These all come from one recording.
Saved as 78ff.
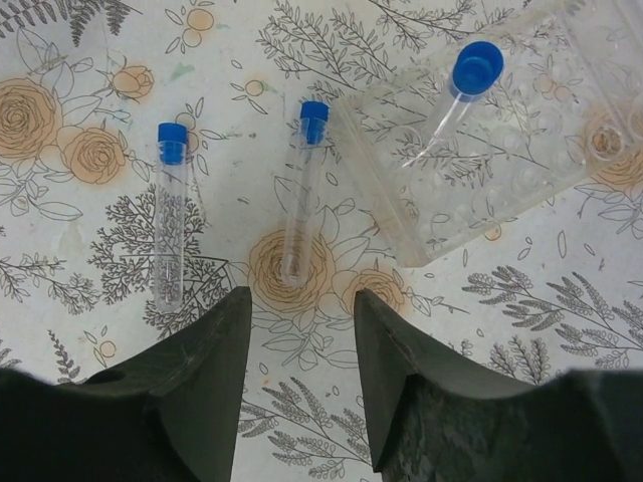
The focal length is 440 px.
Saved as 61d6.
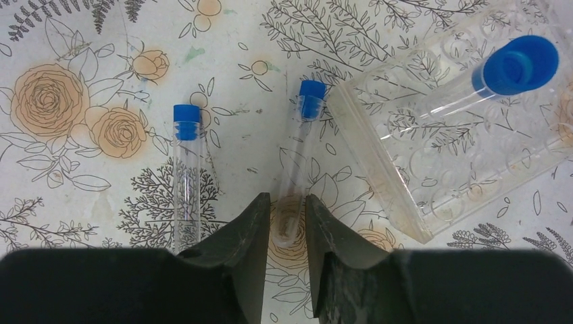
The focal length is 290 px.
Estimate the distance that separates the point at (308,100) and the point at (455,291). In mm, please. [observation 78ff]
about 112 mm
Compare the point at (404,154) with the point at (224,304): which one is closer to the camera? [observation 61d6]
the point at (224,304)
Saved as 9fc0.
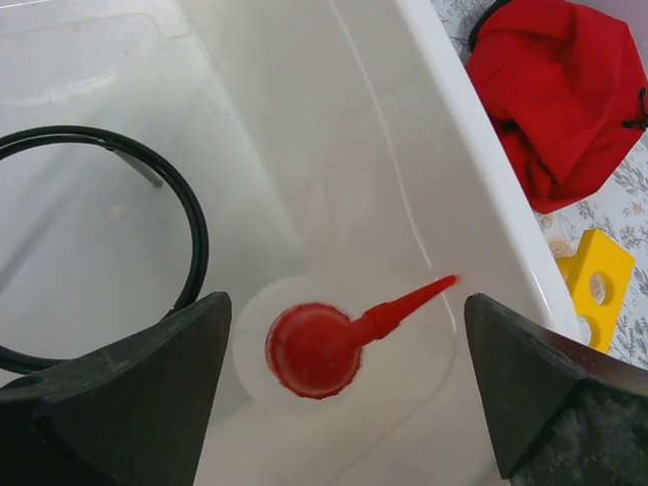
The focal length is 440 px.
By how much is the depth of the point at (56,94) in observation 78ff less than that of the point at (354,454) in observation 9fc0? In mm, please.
89 mm
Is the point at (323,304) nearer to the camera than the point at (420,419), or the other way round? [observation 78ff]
the point at (420,419)
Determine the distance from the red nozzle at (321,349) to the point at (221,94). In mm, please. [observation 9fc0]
about 213 mm
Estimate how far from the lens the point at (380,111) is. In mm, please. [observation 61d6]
about 155 mm
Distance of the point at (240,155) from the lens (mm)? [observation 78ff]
about 205 mm
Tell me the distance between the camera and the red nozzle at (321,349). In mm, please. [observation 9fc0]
about 151 mm
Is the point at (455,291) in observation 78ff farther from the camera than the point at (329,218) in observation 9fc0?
no
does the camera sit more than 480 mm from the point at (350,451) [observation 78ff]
no
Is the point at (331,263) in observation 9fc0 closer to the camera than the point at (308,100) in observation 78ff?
no
